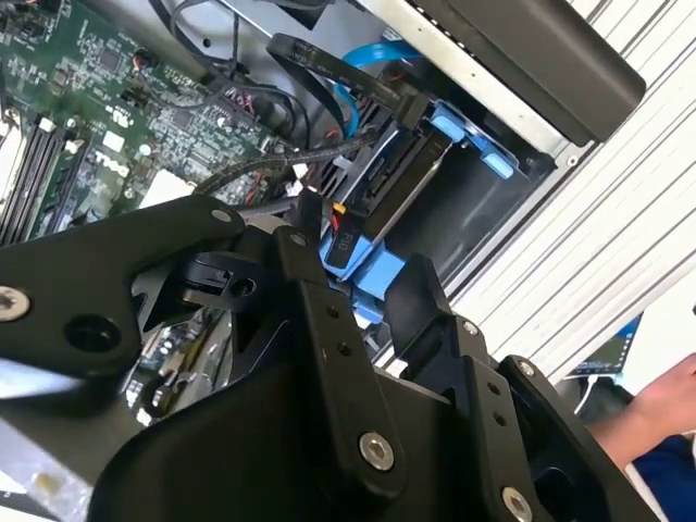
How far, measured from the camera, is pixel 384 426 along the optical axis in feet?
0.238

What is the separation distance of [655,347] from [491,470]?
0.668 m

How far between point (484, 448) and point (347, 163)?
0.667ft

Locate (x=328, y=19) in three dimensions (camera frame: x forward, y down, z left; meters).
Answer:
(0.225, -0.126, 0.009)

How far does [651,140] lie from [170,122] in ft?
1.280

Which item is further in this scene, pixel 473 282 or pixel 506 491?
pixel 473 282

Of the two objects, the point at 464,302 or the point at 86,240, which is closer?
the point at 86,240

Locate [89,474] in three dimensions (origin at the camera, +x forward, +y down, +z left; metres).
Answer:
(0.059, 0.030, 0.035)

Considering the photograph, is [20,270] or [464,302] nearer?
[20,270]

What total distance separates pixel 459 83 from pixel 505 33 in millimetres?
24

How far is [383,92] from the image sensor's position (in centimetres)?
16.4

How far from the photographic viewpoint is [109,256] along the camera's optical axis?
0.264 ft

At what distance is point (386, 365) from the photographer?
0.824ft

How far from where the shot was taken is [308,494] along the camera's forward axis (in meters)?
0.065

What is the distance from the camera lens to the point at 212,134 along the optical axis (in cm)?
33.0

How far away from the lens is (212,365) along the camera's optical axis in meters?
0.316

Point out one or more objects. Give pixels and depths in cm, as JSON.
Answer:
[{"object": "small black plug", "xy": [336, 233], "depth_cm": 22.2}]

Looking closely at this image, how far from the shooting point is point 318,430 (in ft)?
0.229
